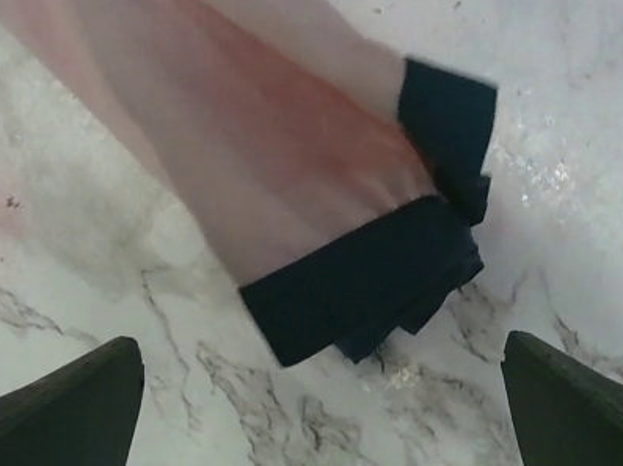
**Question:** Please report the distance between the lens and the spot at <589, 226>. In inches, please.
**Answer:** ~7.5 in

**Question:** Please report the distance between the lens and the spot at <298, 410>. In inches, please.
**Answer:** ~8.5 in

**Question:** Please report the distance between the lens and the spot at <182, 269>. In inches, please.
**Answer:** ~8.4 in

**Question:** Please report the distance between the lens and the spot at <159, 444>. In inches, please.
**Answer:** ~8.9 in

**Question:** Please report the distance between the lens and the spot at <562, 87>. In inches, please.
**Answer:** ~7.3 in

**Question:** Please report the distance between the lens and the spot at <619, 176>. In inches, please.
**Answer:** ~7.3 in

